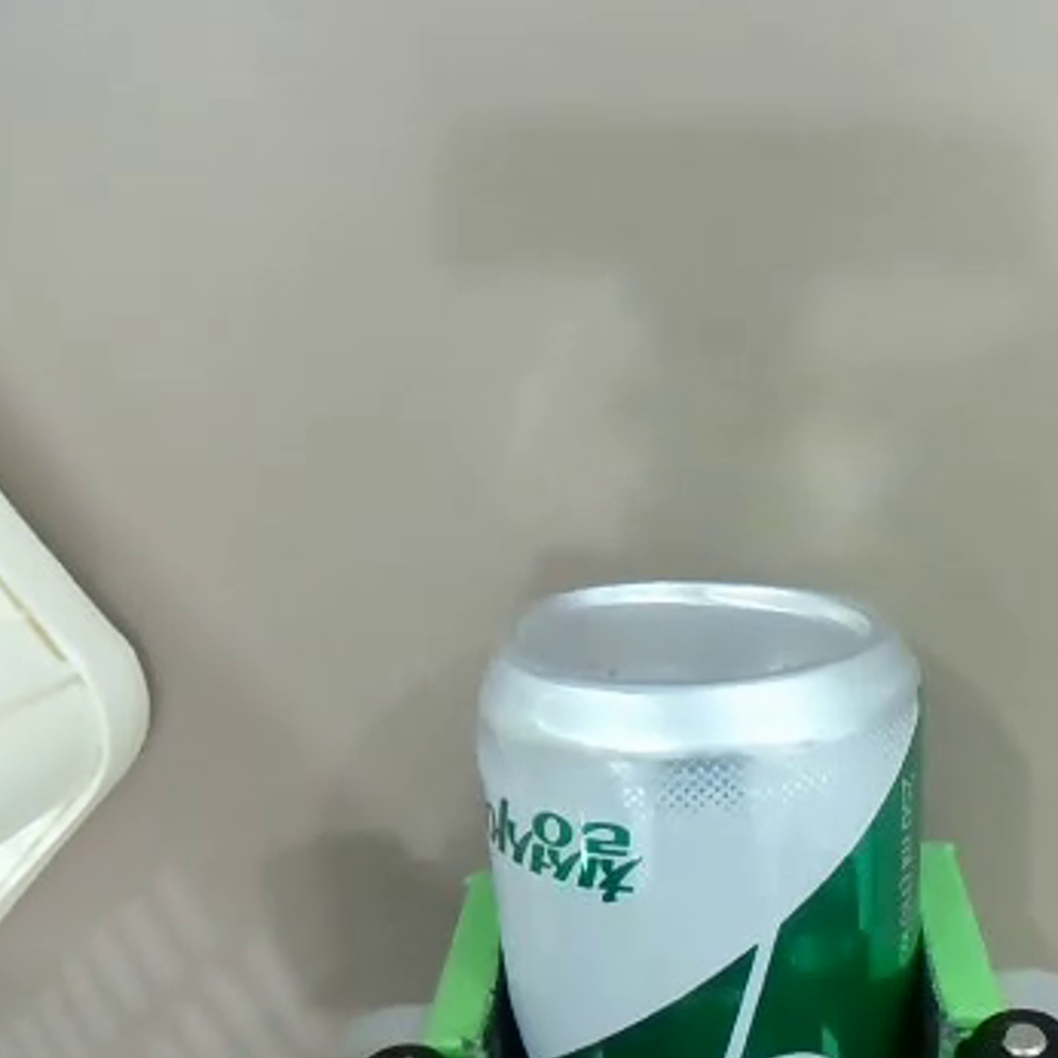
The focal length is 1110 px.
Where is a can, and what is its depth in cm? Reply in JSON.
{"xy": [698, 750], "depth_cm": 10.2}
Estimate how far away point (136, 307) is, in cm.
14.6
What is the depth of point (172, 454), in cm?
15.0
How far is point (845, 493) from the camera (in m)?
0.144
